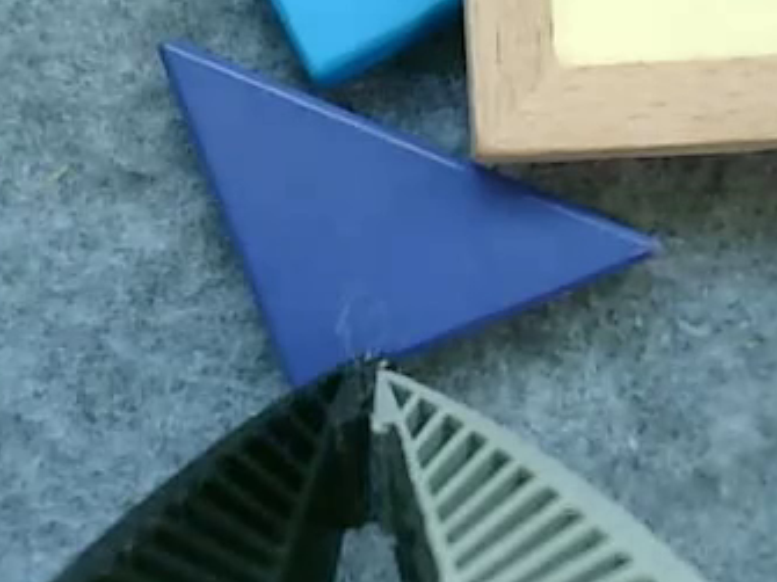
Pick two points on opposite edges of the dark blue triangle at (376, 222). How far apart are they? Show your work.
Actual span ~ 3.1 cm
Edge pixels: (310, 381), (412, 137)
Span in the image = sqrt((412 - 310)**2 + (381 - 137)**2) = 264 px
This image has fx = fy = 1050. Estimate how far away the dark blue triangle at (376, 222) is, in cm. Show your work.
Depth = focal length * actual span / span in the image = 1050 * 3.1 / 264 = 12.3 cm
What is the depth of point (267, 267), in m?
0.125
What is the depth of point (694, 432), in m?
0.129
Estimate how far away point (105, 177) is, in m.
0.135
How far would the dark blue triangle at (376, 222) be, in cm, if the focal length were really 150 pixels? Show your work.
Depth = focal length * actual span / span in the image = 150 * 3.1 / 264 = 1.8 cm
